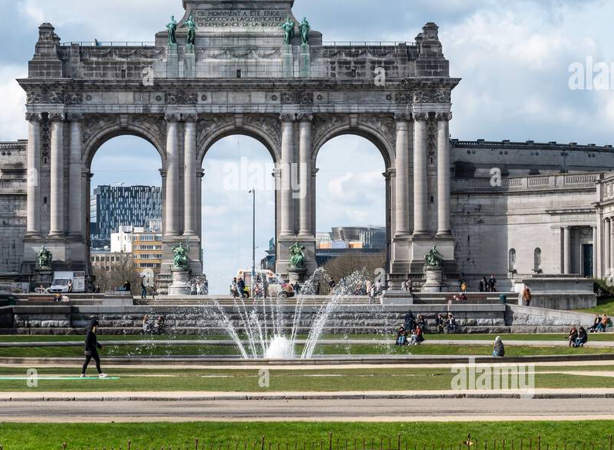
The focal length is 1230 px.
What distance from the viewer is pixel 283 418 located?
86.8ft

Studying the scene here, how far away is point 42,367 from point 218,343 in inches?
654

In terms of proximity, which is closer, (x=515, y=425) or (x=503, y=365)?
(x=515, y=425)

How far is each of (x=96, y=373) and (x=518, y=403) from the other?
1521 cm

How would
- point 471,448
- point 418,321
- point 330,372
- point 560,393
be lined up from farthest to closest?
point 418,321, point 330,372, point 560,393, point 471,448

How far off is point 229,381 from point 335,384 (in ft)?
11.7

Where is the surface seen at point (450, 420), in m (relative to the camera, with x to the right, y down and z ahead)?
(3.04, 4.15, 26.21)

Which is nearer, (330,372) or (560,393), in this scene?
(560,393)

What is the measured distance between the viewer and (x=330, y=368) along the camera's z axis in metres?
42.9

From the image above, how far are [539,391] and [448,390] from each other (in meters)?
2.41

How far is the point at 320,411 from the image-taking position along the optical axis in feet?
91.6

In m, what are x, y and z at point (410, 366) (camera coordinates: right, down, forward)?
(3.63, 4.96, 43.29)

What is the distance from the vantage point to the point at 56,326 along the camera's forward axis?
234 feet

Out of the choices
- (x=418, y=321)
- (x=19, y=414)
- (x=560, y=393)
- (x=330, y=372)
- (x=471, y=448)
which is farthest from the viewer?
(x=418, y=321)

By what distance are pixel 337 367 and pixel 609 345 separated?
18.1 meters

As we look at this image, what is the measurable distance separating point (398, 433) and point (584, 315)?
50.1m

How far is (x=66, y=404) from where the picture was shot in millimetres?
28816

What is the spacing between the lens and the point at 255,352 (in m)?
53.2

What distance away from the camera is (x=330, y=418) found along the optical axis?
86.8ft

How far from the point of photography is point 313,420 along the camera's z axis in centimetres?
2611

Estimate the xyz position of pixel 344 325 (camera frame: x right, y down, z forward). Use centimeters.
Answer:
(214, 581, 7123)

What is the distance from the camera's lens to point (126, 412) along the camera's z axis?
27.3 m

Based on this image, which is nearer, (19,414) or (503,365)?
(19,414)
